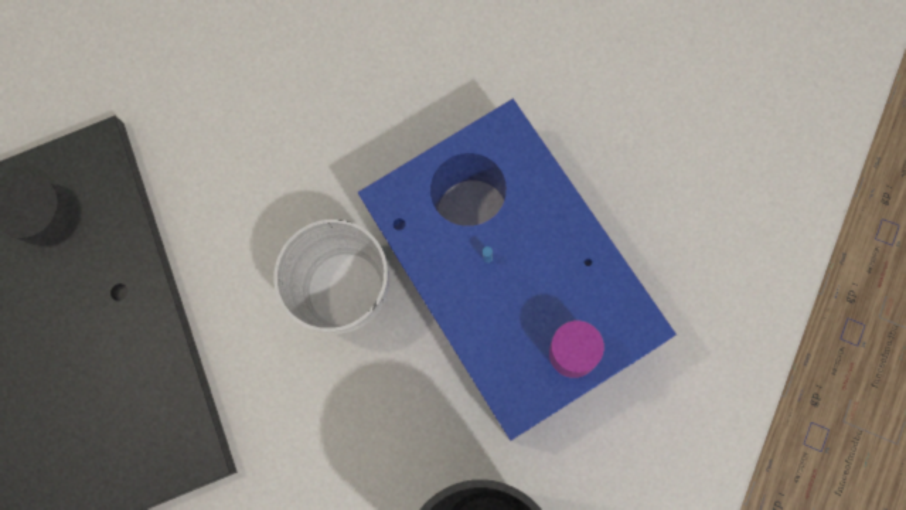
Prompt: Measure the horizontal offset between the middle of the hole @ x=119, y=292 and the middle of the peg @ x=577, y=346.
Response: 10 inches

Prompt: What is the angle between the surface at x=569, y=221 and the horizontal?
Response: 0°

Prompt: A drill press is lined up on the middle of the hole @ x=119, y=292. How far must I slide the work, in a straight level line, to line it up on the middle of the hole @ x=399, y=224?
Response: 6 inches

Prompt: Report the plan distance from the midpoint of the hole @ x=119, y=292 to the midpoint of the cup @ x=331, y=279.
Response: 5 inches

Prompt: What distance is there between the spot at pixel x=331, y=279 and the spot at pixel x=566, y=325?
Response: 6 inches

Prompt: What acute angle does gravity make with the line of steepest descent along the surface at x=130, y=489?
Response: 90°

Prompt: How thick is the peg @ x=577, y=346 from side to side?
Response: 1 inch

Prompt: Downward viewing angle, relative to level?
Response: 76°

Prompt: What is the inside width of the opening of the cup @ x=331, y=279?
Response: 2 inches

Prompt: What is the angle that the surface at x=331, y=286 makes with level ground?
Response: 0°

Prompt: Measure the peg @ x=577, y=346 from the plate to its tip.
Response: 1 inch

